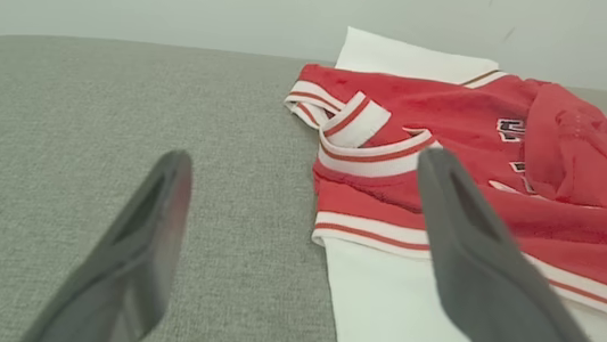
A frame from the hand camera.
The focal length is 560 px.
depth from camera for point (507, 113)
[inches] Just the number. 15.6
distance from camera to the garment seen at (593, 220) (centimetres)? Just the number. 28.1
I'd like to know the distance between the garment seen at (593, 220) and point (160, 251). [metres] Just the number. 0.261
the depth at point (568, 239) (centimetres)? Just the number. 28.0
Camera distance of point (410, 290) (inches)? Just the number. 9.9
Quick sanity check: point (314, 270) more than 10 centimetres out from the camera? yes
